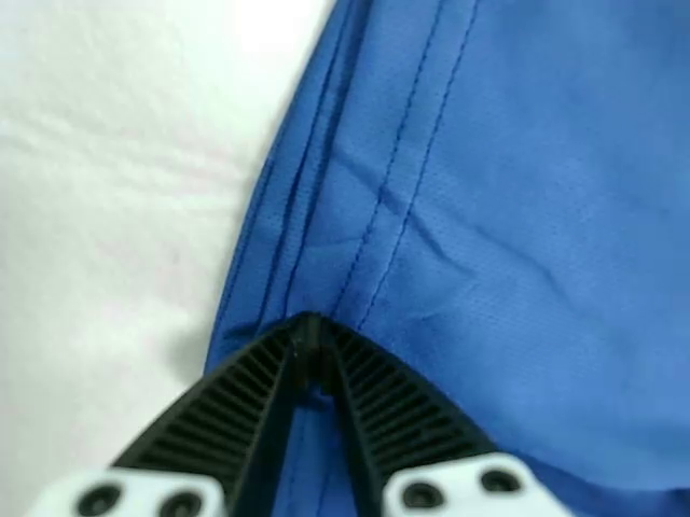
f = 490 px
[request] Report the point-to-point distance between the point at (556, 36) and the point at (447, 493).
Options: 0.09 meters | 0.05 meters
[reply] 0.09 meters
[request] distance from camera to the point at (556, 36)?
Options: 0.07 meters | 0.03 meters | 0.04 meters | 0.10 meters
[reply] 0.10 meters
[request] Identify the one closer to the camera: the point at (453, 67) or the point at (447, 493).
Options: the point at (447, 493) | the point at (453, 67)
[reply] the point at (447, 493)
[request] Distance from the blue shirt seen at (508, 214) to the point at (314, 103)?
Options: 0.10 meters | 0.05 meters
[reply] 0.05 meters
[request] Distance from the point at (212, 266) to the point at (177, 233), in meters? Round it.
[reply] 0.01 meters
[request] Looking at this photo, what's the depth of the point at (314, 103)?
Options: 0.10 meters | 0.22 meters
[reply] 0.10 meters
